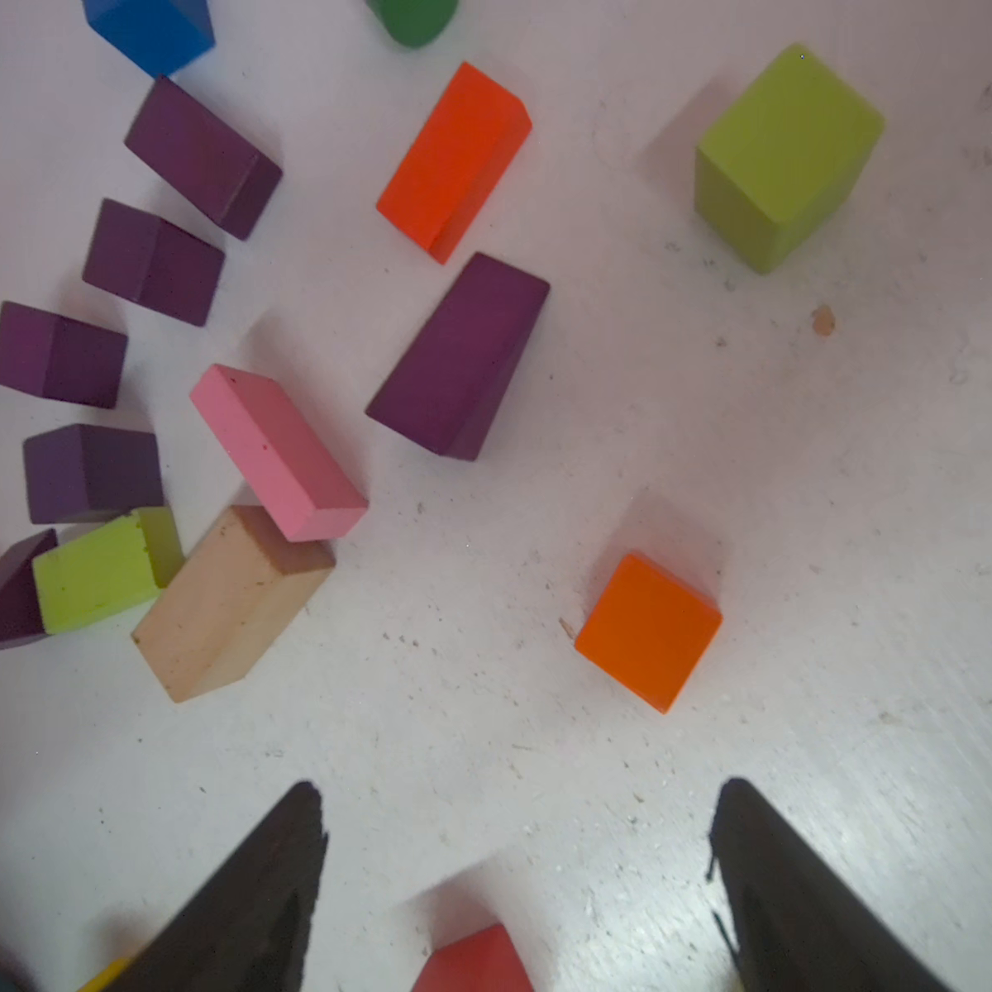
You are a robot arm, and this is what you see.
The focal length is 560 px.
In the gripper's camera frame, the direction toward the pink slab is up.
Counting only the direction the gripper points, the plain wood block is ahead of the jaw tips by 8.3 centimeters.
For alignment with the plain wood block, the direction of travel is left.
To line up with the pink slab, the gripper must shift left.
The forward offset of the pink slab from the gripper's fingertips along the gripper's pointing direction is 10.1 centimeters.
